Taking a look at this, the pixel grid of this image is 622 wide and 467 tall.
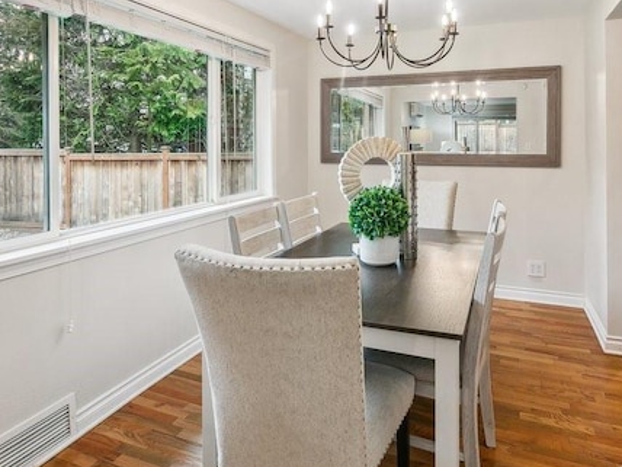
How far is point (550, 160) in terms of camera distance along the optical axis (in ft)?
12.6

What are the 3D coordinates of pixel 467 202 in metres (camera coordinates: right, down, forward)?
(1.32, -0.26, 4.15)

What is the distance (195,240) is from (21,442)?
4.73ft

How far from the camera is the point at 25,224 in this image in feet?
7.34

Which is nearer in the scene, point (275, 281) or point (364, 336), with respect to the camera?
point (275, 281)

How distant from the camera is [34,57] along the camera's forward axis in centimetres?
221

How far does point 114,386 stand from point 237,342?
65.0 inches

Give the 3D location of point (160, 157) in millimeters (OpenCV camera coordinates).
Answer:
(-919, -466, 3048)

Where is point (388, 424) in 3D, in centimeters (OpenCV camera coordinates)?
(23, 55, 145)

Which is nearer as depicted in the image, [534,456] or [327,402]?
[327,402]

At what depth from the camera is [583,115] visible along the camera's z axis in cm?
372

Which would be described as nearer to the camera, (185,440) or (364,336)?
(364,336)

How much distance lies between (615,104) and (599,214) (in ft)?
2.38

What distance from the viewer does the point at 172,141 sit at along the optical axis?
3.13 metres

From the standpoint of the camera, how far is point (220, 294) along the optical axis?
1177mm

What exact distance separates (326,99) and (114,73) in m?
2.26

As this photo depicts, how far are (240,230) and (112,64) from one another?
4.05ft

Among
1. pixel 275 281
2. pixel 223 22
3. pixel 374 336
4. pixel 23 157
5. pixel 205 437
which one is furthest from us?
pixel 223 22

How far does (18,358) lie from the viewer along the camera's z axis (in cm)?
206

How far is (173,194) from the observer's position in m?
3.18

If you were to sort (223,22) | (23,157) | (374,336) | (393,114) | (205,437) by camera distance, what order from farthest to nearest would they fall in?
(393,114), (223,22), (23,157), (205,437), (374,336)

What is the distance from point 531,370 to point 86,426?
234 cm

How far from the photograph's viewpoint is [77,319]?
2343mm
